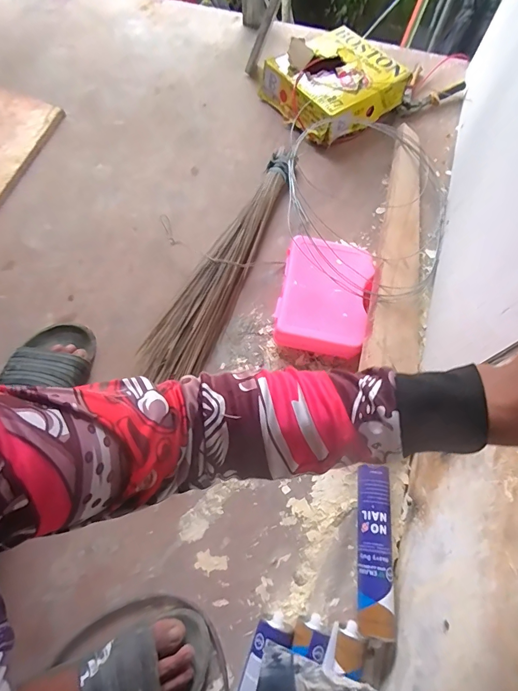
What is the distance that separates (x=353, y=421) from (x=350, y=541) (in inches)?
15.82

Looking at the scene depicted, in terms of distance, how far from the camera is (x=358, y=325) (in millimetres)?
643

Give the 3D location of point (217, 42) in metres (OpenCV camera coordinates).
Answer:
(-0.120, -0.881, 1.085)

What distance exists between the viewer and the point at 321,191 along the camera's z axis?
84.9cm

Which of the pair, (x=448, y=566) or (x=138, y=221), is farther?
(x=138, y=221)

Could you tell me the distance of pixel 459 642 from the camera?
364mm

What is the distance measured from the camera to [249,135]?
0.90 metres

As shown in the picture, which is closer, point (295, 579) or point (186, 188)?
point (295, 579)

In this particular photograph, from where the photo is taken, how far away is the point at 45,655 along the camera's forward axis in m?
0.50

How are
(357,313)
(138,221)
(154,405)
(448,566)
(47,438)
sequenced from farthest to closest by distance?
(138,221) → (357,313) → (448,566) → (154,405) → (47,438)

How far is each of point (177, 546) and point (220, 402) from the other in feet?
1.28

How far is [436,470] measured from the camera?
1.671 feet

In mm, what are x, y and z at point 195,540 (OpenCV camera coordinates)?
(-95, 293, 562)

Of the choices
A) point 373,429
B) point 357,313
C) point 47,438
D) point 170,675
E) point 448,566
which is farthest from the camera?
point 357,313

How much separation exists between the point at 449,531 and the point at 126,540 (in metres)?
0.44

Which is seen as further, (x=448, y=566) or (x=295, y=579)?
(x=295, y=579)

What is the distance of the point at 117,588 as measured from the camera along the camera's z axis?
0.54 meters

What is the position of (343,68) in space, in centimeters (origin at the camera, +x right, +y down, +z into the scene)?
(20.1, -66.2, 89.1)

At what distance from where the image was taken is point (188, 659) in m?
0.48

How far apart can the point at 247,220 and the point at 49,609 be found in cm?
70.7

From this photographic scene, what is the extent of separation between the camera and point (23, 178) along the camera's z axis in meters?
0.83

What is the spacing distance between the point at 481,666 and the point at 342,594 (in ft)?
0.76

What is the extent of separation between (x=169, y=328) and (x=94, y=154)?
0.52m
